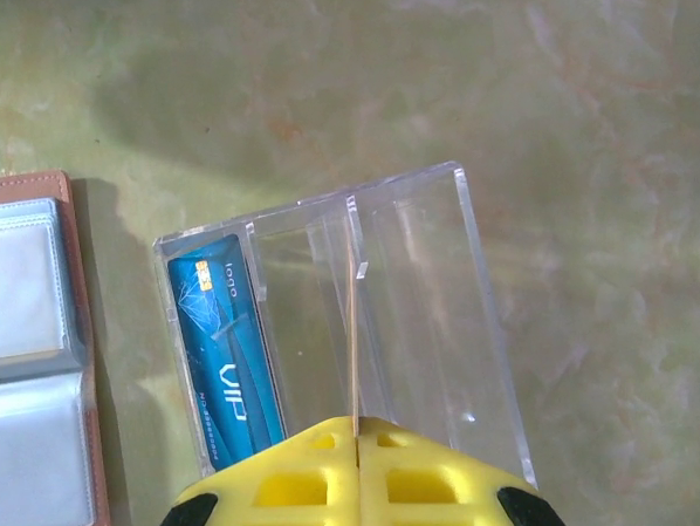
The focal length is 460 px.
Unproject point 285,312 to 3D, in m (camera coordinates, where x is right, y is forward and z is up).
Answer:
(-0.028, 0.194, -0.021)

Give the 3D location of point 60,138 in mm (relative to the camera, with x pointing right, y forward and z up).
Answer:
(-126, 196, 54)

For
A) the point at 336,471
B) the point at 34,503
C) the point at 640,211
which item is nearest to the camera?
the point at 336,471

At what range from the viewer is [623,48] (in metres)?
0.202

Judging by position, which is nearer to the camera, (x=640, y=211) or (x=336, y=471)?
(x=336, y=471)

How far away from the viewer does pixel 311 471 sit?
0.232 feet

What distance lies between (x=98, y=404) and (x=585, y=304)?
215 millimetres

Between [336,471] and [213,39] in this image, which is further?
[213,39]

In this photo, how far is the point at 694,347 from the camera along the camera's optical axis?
199mm

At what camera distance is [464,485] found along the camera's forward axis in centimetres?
6.5

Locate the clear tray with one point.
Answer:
[427, 273]

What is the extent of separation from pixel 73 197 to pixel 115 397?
88 millimetres

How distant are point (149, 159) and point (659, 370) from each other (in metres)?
0.241

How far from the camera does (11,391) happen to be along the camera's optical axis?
0.179 m

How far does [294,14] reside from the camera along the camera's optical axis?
200 millimetres

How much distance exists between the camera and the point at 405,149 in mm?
199

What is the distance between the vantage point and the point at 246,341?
154mm

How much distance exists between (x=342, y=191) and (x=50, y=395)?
144 millimetres

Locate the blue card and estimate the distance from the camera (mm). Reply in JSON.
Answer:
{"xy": [222, 343], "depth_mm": 159}
